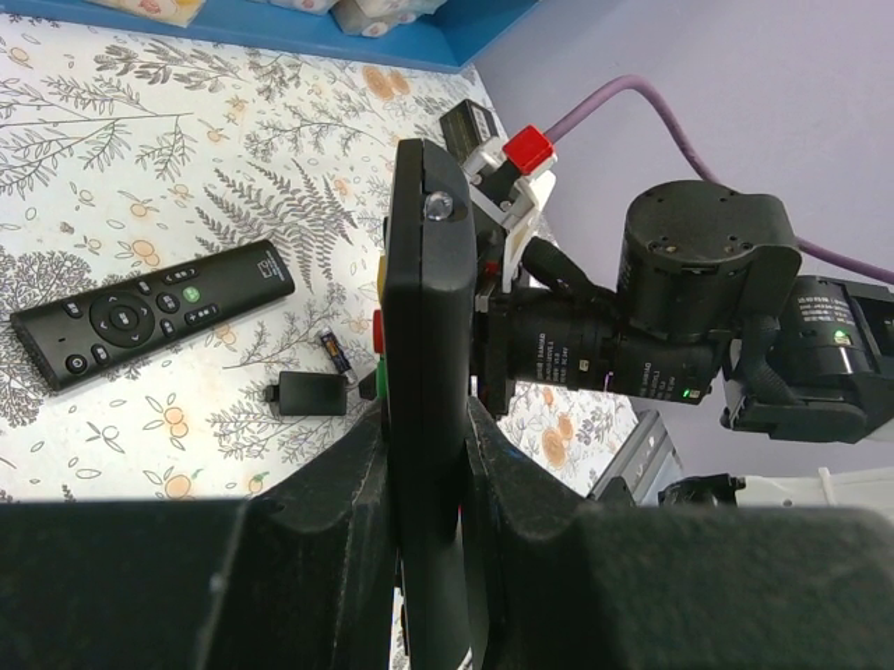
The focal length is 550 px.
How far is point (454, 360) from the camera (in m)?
0.081
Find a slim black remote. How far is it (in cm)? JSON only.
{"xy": [85, 334], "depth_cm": 25.1}
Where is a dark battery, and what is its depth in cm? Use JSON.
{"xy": [330, 342], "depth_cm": 37.6}
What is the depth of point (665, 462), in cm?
75.4
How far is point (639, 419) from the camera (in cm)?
74.8
